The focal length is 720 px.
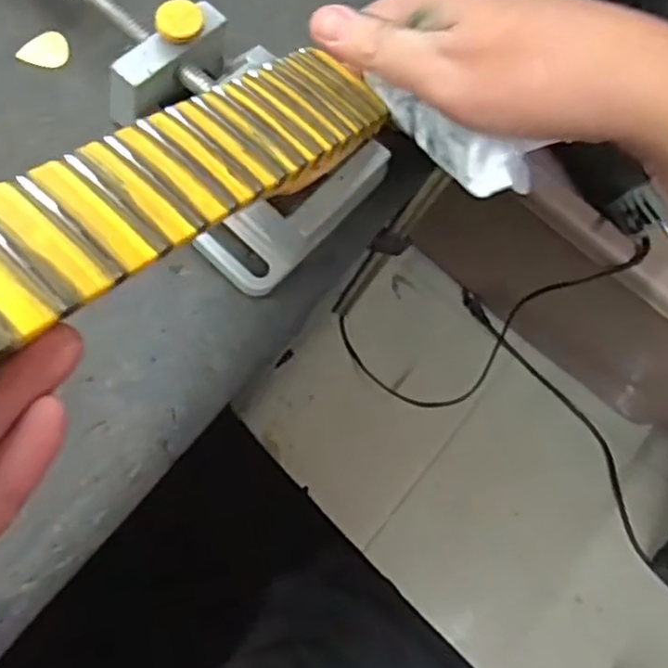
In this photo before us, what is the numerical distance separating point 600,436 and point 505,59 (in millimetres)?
1002

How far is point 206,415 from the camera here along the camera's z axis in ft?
1.175

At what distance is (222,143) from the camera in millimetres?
276

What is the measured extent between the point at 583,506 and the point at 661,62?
987mm

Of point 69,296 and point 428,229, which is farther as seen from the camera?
point 428,229

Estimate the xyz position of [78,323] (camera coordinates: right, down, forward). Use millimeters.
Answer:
(-128, -5, 346)

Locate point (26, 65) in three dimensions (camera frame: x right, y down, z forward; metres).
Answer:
(-0.179, -0.156, 0.379)

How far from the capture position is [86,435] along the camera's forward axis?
33.9 centimetres

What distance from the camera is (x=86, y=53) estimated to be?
38.5 centimetres

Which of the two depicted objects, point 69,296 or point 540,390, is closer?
point 69,296

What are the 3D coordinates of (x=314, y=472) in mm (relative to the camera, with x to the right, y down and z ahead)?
(-35, 203, 1132)

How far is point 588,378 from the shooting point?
1.251 metres

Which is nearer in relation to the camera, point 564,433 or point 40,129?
point 40,129

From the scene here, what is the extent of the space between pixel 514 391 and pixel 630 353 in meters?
0.177

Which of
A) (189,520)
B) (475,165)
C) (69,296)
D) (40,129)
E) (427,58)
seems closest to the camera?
(69,296)

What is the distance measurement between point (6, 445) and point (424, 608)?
39.57 inches

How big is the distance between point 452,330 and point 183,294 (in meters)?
0.871

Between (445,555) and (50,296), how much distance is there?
103.0 cm

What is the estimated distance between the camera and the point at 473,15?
0.294 m

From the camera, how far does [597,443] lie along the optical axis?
1.195 metres

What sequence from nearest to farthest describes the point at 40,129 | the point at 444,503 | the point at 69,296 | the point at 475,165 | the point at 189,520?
1. the point at 69,296
2. the point at 475,165
3. the point at 40,129
4. the point at 189,520
5. the point at 444,503

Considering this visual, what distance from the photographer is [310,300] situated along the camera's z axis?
379mm

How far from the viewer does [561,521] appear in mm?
1171
